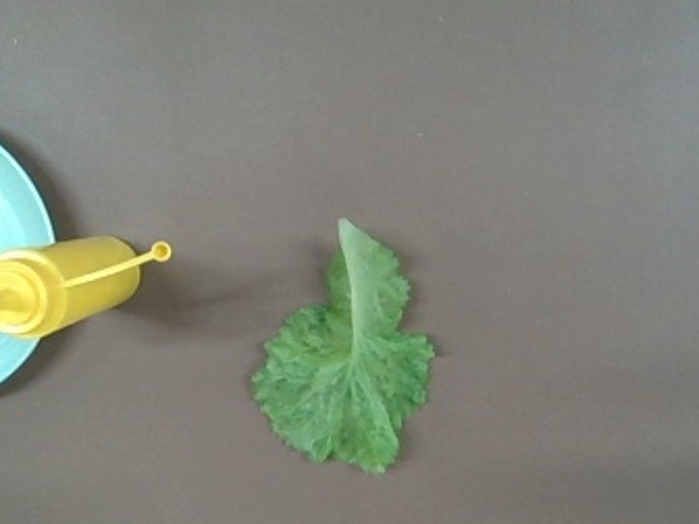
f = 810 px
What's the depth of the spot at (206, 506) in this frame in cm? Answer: about 56.6 centimeters
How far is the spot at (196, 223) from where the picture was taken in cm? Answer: about 54.9 centimeters
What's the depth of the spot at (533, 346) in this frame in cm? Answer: about 55.1 centimeters
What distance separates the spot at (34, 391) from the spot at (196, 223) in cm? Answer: about 17.0 centimeters
